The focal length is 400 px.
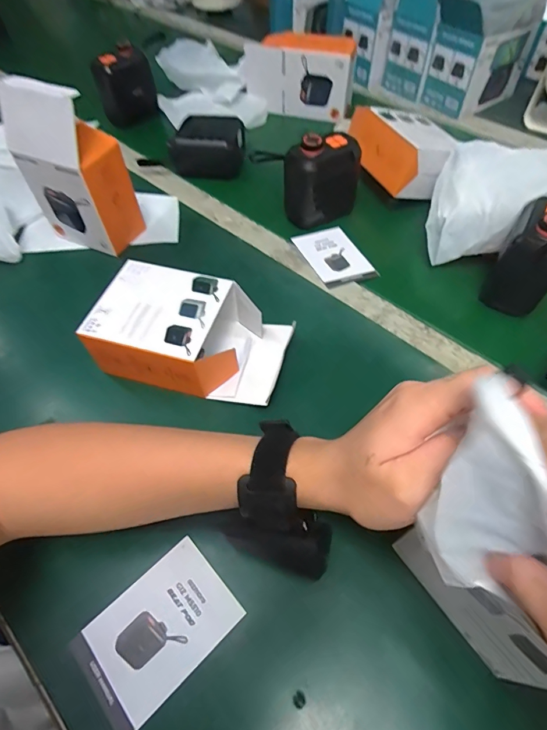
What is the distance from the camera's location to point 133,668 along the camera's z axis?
0.868ft

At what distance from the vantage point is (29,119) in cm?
41.6

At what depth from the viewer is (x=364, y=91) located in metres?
0.711

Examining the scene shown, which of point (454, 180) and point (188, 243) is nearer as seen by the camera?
point (454, 180)

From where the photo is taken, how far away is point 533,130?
26.25 inches

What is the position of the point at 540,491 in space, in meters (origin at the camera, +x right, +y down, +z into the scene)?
(0.098, 0.046, 0.147)

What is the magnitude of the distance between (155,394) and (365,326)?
0.740 feet

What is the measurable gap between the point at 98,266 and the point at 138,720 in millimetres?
458

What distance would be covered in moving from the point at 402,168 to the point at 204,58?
489 millimetres

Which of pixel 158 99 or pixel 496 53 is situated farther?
pixel 158 99

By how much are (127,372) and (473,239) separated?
39.4 cm

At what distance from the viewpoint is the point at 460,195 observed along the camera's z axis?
44.9 centimetres

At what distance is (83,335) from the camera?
33.9 centimetres

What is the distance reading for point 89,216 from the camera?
46.2 cm

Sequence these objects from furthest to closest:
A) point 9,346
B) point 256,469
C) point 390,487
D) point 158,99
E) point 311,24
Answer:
point 311,24, point 158,99, point 9,346, point 256,469, point 390,487

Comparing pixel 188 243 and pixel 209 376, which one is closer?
pixel 209 376

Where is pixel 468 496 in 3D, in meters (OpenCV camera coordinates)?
(0.081, 0.055, 0.166)

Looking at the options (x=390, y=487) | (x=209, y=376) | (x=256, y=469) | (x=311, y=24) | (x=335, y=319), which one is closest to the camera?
(x=390, y=487)

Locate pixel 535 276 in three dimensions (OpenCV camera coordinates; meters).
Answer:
(0.254, -0.086, 0.389)

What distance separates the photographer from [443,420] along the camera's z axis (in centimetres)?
19.8

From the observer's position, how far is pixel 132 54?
63.4 cm

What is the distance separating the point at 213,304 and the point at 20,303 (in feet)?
1.095

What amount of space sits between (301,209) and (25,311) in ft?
1.295
